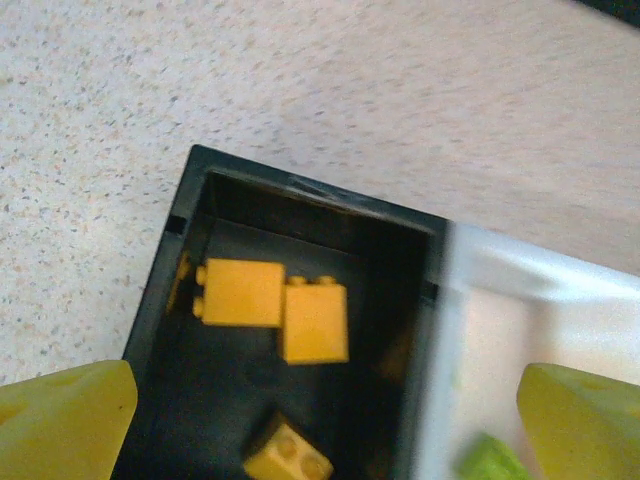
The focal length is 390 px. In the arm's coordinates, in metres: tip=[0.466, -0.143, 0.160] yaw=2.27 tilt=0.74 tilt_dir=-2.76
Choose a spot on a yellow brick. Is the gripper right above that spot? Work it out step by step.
Yellow brick: at (243, 290)
Going straight down, the gripper lands at: (260, 351)
Offset right in the picture ≈ -0.013 m
Offset up in the picture ≈ 0.031 m
Picture right, in the arm's axes = (cos(yaw), sin(yaw)) = (cos(2.27), sin(2.27)) = (-0.644, 0.765)
Picture up, in the arm's axes = (-sin(yaw), cos(yaw)) = (-0.765, -0.644)
Move = offset right · picture right + offset up · picture up = -0.013 · (-0.644, 0.765) + 0.031 · (-0.765, -0.644) = (-0.015, -0.030) m
Goal = tip + move = (0.466, -0.143) + (-0.015, -0.030) = (0.451, -0.173) m
Length of the move = √((-0.015)² + (-0.030)²) = 0.034 m
Lined up (within 0.02 m)? 0.034 ≥ 0.02, so no
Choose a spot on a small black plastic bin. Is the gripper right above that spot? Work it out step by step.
Small black plastic bin: at (212, 382)
Going straight down, the gripper lands at: (260, 351)
Offset right in the picture ≈ -0.026 m
Offset up in the picture ≈ -0.016 m
Picture right, in the arm's axes = (cos(yaw), sin(yaw)) = (cos(2.27), sin(2.27)) = (-0.644, 0.765)
Picture up, in the arm's axes = (-sin(yaw), cos(yaw)) = (-0.765, -0.644)
Move = offset right · picture right + offset up · picture up = -0.026 · (-0.644, 0.765) + (-0.016) · (-0.765, -0.644) = (0.029, -0.010) m
Goal = tip + move = (0.466, -0.143) + (0.029, -0.010) = (0.495, -0.153) m
Length of the move = √(0.029² + (-0.010)²) = 0.031 m
Lined up (within 0.02 m)? 0.031 ≥ 0.02, so no
